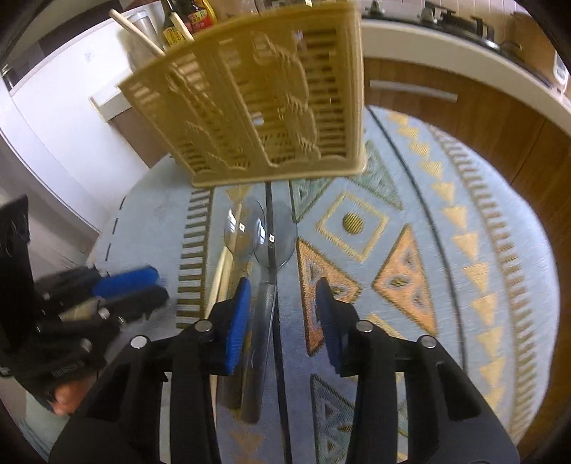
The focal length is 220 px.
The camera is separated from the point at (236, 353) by 7.3 centimetres.
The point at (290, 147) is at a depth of 16.6 centimetres.
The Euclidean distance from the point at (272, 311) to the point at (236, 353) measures 7.5 centimetres.
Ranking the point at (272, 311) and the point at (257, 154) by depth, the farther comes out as the point at (257, 154).
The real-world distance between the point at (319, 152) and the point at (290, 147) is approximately 2.4 centimetres.
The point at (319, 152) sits 16.9 centimetres from the camera.
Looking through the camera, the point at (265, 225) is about 18.1 centimetres away.
